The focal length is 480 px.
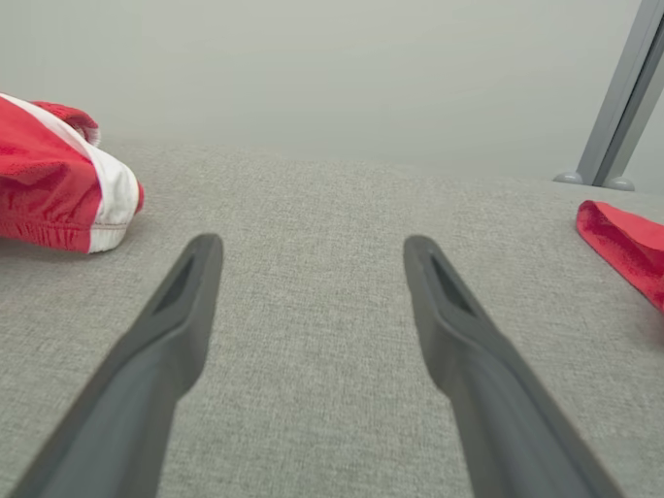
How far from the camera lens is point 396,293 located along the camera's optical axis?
0.779 ft

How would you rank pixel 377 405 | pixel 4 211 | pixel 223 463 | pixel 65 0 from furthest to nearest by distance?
pixel 65 0 > pixel 4 211 > pixel 377 405 > pixel 223 463

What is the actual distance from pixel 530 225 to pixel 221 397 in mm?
215

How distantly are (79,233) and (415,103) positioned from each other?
48.8cm

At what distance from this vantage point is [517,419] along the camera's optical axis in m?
0.07

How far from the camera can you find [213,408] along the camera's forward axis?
0.18 metres

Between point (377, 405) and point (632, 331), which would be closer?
point (377, 405)

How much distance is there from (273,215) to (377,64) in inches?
15.19

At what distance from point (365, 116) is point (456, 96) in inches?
4.82

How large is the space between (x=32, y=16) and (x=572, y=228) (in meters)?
0.73

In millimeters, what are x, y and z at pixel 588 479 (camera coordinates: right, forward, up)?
(31, 58, -28)

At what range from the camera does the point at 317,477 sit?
0.542 ft

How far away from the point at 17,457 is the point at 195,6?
1.888ft

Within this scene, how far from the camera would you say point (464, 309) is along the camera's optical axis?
0.280 ft

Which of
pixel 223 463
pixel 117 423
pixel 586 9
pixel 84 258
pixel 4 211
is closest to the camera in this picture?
pixel 117 423

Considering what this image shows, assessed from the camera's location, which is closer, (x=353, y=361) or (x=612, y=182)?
(x=353, y=361)

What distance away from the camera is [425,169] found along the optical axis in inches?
14.31

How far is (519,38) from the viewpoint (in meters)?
0.55

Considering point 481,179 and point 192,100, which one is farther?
point 192,100

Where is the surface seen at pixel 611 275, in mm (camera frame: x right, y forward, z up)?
(152, 259, -14)

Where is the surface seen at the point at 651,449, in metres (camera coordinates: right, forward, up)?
(0.118, 0.178, -0.074)

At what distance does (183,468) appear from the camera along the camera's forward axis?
0.542 ft

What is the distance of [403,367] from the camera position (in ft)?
0.66
